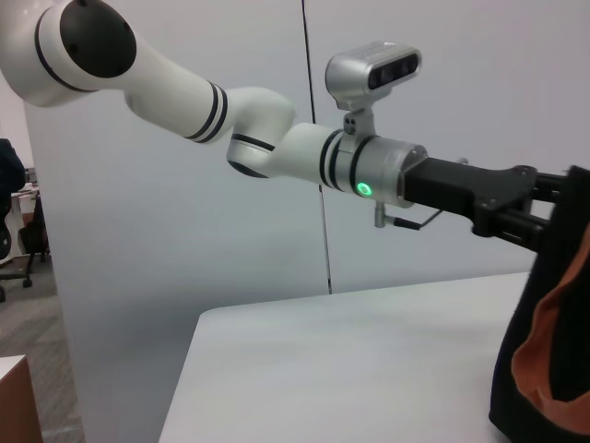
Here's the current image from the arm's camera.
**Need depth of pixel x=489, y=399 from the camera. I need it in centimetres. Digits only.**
48.1

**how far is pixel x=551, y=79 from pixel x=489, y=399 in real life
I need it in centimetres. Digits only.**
51.4

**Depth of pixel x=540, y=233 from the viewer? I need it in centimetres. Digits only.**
39.3

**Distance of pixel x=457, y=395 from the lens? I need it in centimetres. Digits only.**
49.3

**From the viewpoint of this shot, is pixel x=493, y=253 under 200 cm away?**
Yes.

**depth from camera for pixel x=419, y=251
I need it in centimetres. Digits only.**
83.3

